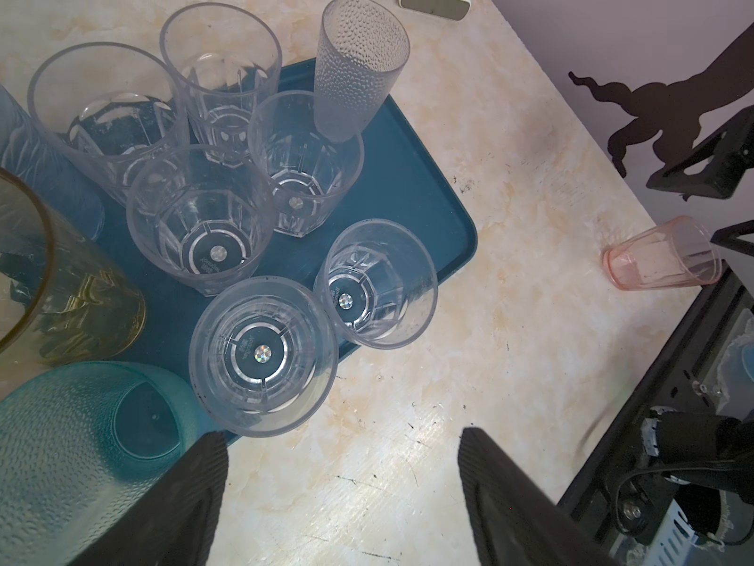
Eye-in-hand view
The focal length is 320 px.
tool tip to the tray at (x=417, y=196) along axis: 11.4 inches
lateral move to align with the tray at (x=417, y=196): 3.4 inches to the right
